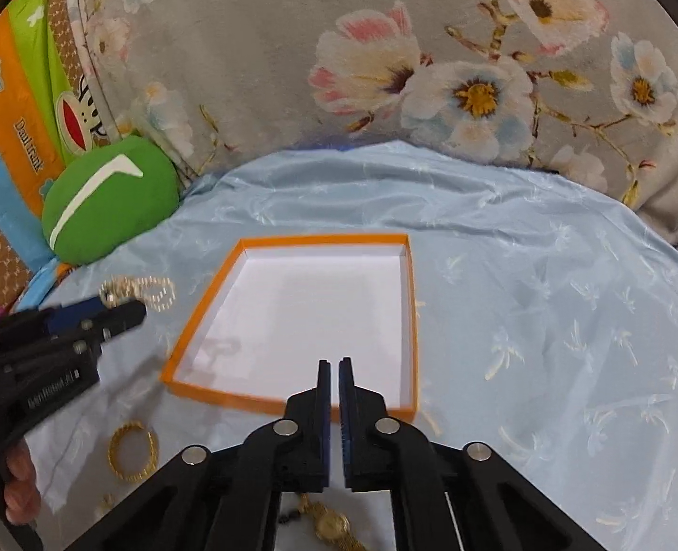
[INFO] far object the green round cushion vs point (536, 210): the green round cushion
[INFO] measured depth of the gold watch: 13 centimetres
